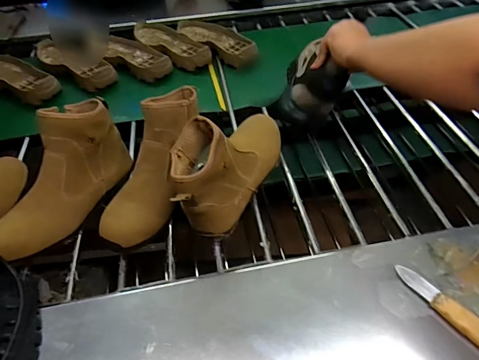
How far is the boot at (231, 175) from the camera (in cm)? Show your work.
Endpoints: (207, 118), (207, 236)
Real size ≈ 18.2 cm
Size in pixels = 236 − 118 = 118 px
Focal length ≈ 360 px
Distance from the camera = focal length × real size / size in pixels = 360 × 18.2 / 118 = 55.5 cm
